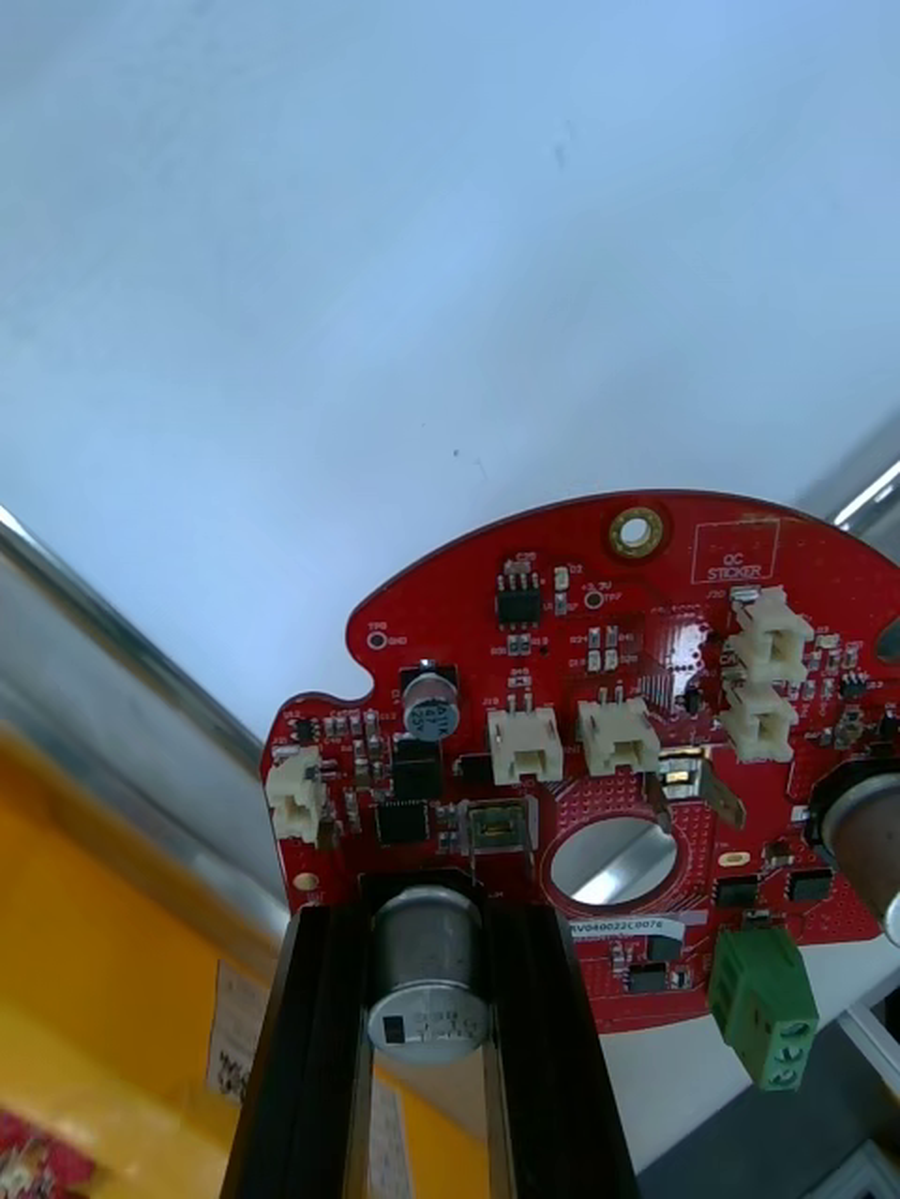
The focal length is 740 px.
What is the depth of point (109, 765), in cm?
17.8
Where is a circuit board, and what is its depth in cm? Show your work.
Pixel: (492, 705)
Edge pixels: (275, 724), (820, 779)
Span in pixels = sqrt((820 - 275)**2 + (779 - 724)**2) = 548 px
Actual span ~ 8.0 cm
Distance = focal length * actual span / span in pixels = 740 * 8.0 / 548 = 10.8 cm
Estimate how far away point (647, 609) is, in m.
0.098
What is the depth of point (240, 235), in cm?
15.1
